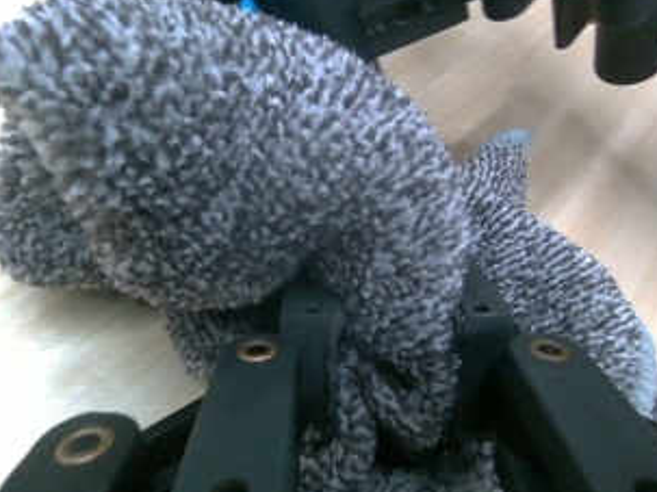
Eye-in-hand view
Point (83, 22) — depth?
about 5.3 cm

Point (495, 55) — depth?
about 20.5 cm

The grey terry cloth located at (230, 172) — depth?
about 6.0 cm

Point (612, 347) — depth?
about 8.3 cm

